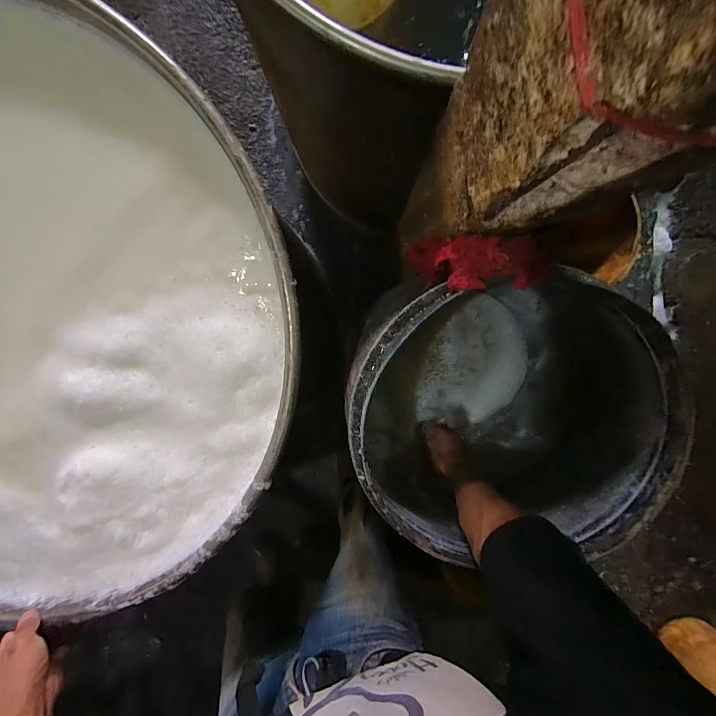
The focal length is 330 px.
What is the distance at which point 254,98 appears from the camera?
3.600 ft

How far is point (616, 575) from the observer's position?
133.4cm

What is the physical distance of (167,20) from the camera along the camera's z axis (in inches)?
41.37

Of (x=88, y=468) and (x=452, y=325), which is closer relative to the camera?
(x=88, y=468)

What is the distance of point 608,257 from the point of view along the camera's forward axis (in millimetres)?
850

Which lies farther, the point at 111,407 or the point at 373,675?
the point at 111,407

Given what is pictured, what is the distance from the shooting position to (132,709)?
1221 mm

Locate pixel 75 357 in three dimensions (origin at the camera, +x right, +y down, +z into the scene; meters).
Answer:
(-0.363, 0.000, 0.422)

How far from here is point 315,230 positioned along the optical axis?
1.136 m

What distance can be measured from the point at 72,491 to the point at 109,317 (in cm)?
24.2

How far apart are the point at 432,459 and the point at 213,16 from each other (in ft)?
4.995

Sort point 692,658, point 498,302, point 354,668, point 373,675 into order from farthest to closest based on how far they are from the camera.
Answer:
point 692,658
point 498,302
point 354,668
point 373,675

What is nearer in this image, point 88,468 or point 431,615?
point 88,468

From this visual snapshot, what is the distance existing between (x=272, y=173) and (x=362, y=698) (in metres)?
1.275

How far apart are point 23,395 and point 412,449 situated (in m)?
0.645

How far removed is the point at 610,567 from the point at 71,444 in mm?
1791

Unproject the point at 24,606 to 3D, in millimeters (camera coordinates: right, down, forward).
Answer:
(-457, 340, 450)

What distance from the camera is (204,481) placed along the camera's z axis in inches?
17.43

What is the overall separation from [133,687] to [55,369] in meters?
1.567

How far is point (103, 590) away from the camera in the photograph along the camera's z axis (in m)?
0.457

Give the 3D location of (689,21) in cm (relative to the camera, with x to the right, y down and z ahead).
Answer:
(10.6, -10.7, 10.5)

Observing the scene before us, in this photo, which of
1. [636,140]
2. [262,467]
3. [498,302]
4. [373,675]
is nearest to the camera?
[636,140]

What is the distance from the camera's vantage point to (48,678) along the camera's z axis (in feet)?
1.261
